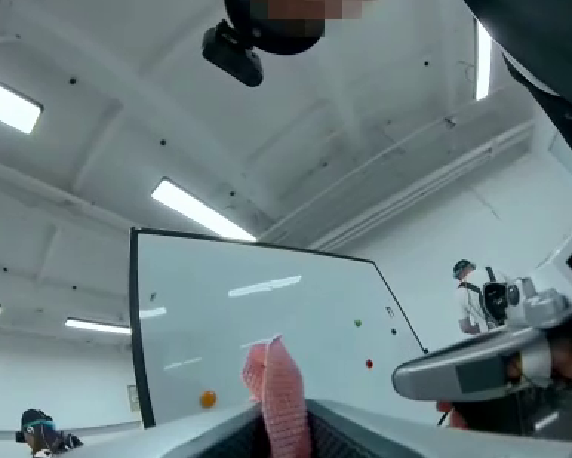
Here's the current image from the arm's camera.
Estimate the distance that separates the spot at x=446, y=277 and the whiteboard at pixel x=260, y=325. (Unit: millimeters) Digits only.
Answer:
2673
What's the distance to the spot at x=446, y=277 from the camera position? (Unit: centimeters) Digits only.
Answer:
232.0
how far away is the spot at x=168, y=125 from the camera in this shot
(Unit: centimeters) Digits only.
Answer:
211.1
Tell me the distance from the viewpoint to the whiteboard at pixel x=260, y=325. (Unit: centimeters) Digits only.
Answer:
54.6
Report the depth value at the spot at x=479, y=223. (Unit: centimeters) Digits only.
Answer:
239.2
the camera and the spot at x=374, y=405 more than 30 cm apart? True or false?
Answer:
true
